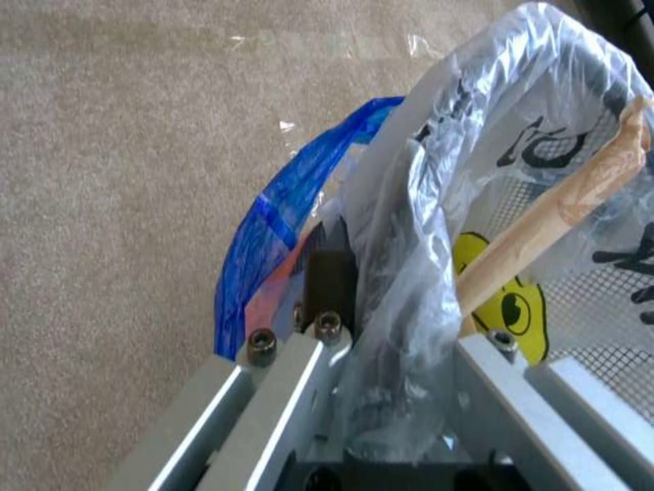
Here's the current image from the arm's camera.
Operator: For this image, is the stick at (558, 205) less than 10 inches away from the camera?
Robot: Yes
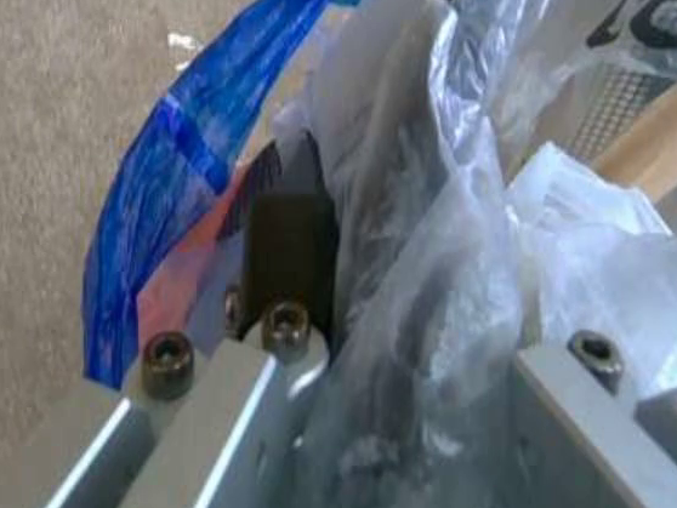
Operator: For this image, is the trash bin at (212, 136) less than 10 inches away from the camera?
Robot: Yes
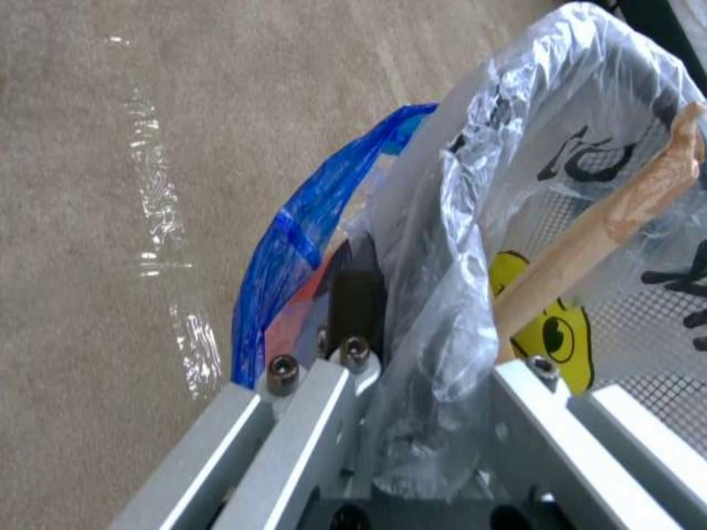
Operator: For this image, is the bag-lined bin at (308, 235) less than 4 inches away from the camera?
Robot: No
